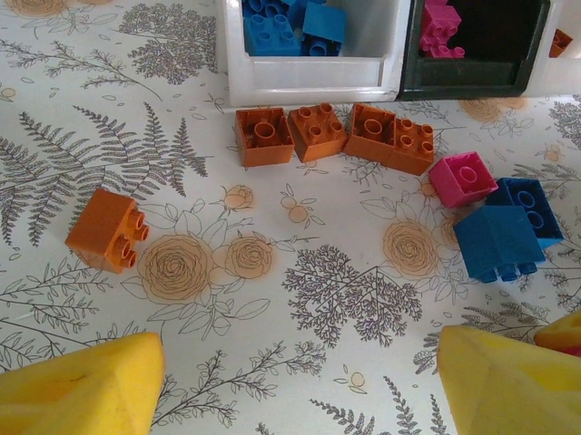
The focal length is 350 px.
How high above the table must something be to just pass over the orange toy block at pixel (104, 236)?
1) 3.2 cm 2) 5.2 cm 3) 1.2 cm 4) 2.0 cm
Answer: 1) 3.2 cm
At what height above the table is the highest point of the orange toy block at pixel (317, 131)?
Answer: 2.5 cm
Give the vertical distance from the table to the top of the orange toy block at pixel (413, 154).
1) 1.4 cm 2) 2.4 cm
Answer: 2) 2.4 cm
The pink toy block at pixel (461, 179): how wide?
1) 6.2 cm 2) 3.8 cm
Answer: 2) 3.8 cm
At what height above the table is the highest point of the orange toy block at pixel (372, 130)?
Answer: 2.4 cm
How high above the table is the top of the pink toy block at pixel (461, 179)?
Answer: 2.4 cm
